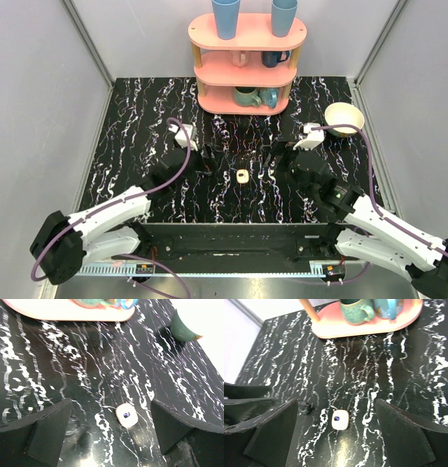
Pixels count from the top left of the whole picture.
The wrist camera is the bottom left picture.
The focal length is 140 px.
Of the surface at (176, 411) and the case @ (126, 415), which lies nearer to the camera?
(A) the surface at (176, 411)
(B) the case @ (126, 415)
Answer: (A)
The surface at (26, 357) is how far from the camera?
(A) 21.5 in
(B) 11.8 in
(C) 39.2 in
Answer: (B)
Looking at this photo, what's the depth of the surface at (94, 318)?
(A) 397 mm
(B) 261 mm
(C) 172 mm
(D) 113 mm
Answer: (A)
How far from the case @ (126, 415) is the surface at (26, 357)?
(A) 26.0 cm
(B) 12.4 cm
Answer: (A)
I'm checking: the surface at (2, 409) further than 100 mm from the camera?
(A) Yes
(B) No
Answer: (A)
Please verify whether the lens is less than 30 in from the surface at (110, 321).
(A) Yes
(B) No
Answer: (A)
